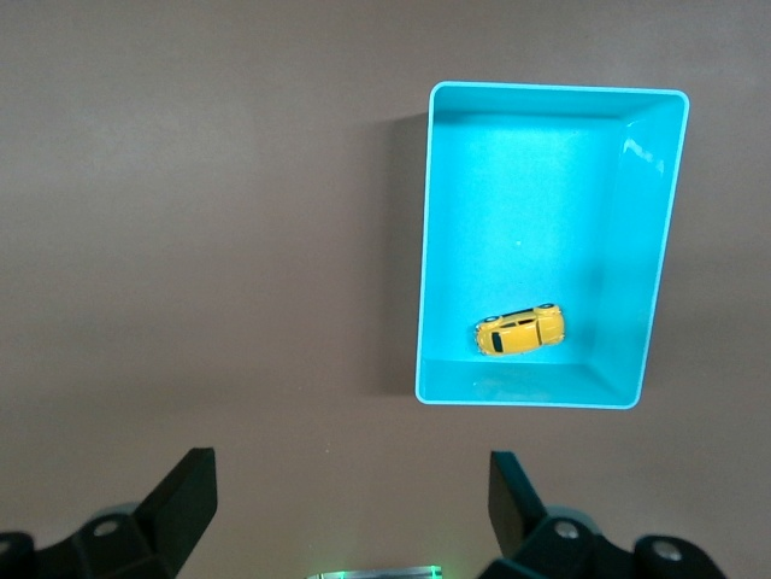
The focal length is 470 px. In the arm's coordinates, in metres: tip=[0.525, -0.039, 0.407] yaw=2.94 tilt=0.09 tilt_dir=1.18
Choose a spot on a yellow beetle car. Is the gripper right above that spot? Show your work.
Yellow beetle car: pixel (523, 331)
Where the gripper would land: (381, 270)
Error right in the image ≈ 0.167 m
Error up in the image ≈ -0.069 m
Image right, in the arm's axes = (cos(yaw), sin(yaw)) = (cos(2.94), sin(2.94)) = (-0.980, 0.200)
Image up, in the arm's axes = (-sin(yaw), cos(yaw)) = (-0.200, -0.980)
Move = error right · image right + error up · image up = 0.167 · (-0.980, 0.200) + (-0.069) · (-0.200, -0.980) = (-0.150, 0.101) m
Goal = tip + move = (0.525, -0.039) + (-0.150, 0.101) = (0.375, 0.062) m
Distance to move = √((-0.150)² + 0.101²) = 0.181 m
Lined up (within 0.02 m)? 0.181 ≥ 0.02, so no
